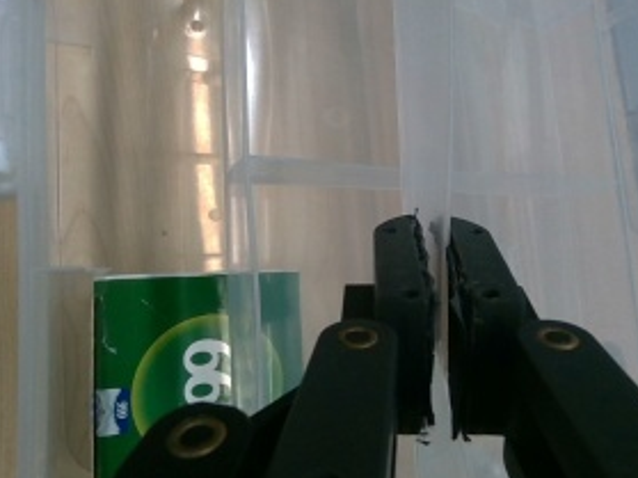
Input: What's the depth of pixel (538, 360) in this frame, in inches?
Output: 2.5
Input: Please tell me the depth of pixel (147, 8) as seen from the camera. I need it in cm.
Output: 28.3
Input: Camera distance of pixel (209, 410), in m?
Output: 0.063
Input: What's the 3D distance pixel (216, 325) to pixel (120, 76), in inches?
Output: 6.2
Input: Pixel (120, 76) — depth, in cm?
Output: 27.3
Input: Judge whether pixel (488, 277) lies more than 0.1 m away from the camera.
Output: no
